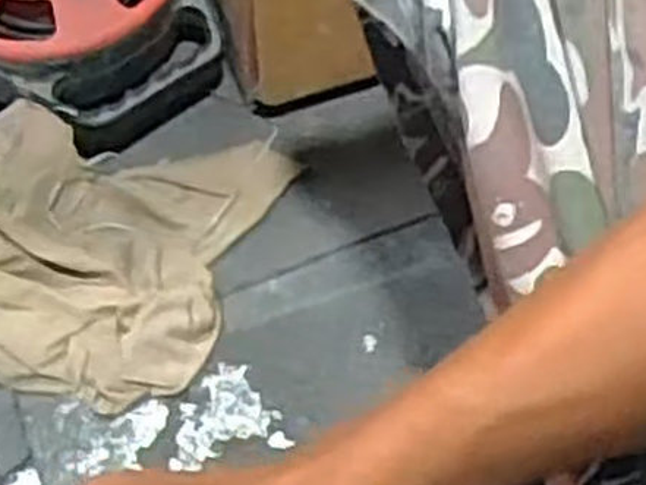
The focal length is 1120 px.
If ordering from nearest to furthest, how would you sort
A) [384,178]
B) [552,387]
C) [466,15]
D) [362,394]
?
[552,387]
[466,15]
[362,394]
[384,178]

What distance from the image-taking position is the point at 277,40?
736mm

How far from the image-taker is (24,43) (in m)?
0.733

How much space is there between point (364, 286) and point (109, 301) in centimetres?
16.7

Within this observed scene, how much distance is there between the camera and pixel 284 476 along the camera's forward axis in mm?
374

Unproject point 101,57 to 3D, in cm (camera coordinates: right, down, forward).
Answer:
(-15.1, -12.6, 76.0)

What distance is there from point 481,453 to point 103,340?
0.389 metres

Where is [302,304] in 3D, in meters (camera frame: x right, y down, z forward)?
(-0.014, 0.040, 0.736)

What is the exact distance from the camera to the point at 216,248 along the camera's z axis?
0.745 metres

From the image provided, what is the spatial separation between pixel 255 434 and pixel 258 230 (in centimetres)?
14.4

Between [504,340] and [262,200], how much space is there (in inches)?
16.53

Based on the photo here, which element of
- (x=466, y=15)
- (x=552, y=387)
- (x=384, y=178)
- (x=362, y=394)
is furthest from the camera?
(x=384, y=178)

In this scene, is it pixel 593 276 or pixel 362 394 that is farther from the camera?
pixel 362 394

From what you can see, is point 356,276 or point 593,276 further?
point 356,276

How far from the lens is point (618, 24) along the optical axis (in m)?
0.390

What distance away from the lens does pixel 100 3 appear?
756 mm

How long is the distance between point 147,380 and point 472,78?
0.352 metres

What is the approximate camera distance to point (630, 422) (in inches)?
13.80

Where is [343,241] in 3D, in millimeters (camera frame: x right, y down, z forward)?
(14, -1, 770)

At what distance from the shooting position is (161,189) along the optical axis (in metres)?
0.766

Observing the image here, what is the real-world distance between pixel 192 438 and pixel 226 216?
0.157 m

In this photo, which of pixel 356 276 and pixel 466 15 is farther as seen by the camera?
pixel 356 276

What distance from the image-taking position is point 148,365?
69.2cm
